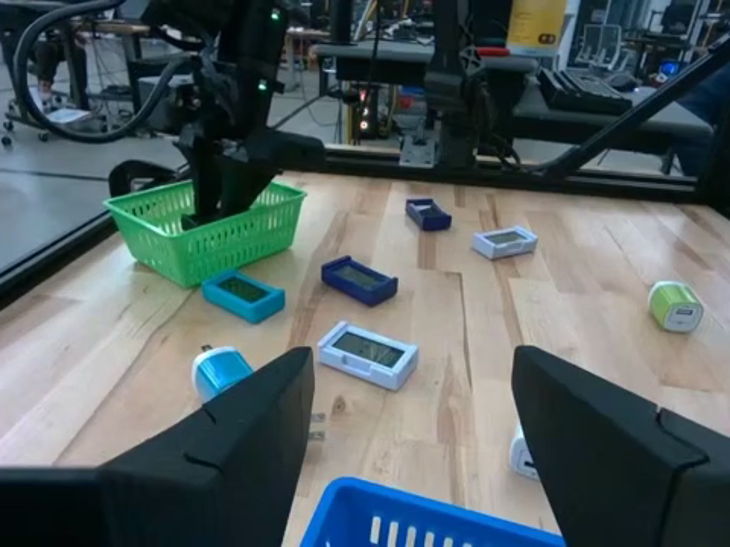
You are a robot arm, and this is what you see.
1. i need the depth for the spot at (x=248, y=445)
In inches, please. Format: JSON
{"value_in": 2.6}
2. Is the spot at (x=227, y=208) located more distant from the camera compared to the spot at (x=507, y=394)? Format: JSON
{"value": true}
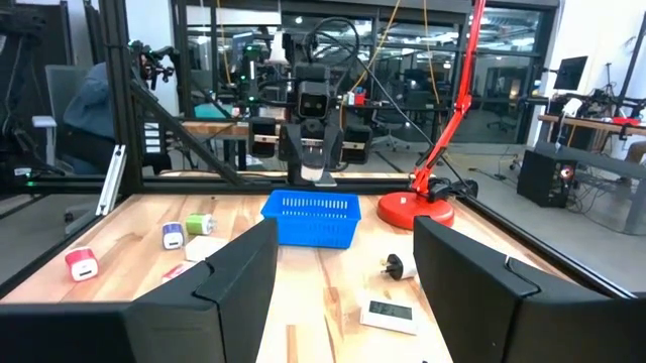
3. i need the depth for the spot at (x=517, y=301)
In inches, please. Format: JSON
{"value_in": 2.3}
4. Is the spot at (x=298, y=248) located more distant from the camera compared to the spot at (x=617, y=31)? Format: JSON
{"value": false}
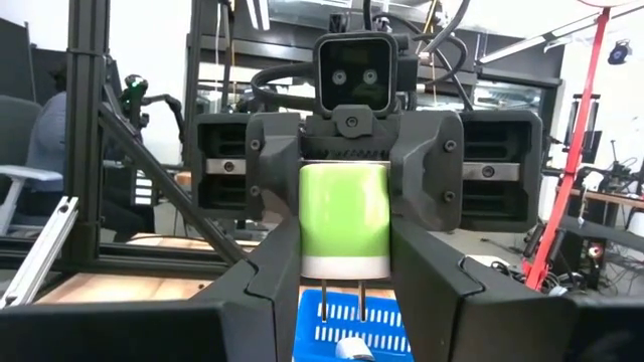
5. i need the depth for the spot at (x=503, y=121)
In inches, please. Format: JSON
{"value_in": 6.3}
6. Is the spot at (x=228, y=183) located more distant from the camera compared to the spot at (x=416, y=251)? Format: JSON
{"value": true}
